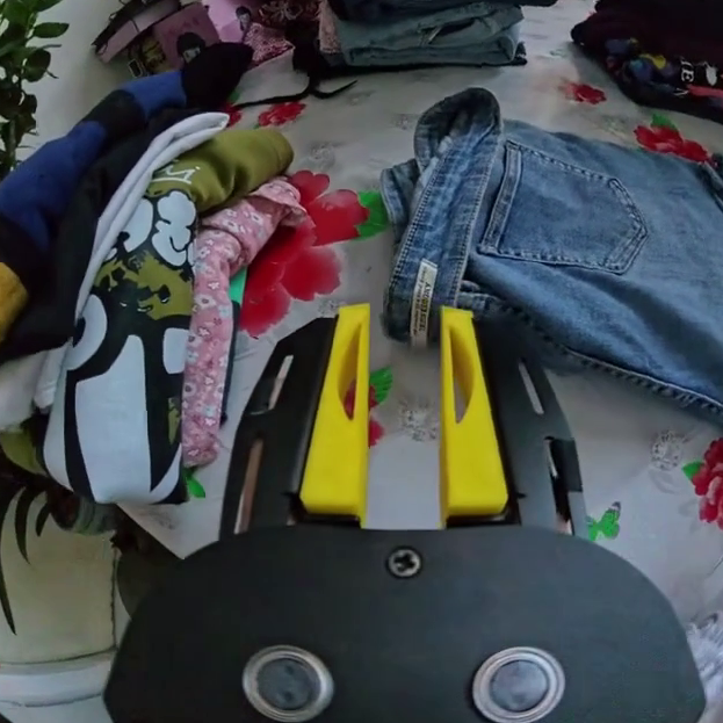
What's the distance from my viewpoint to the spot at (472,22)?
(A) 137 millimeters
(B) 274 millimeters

B

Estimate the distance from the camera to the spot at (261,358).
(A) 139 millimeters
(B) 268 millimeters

B

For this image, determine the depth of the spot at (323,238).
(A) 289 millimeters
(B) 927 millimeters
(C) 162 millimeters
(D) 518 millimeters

A

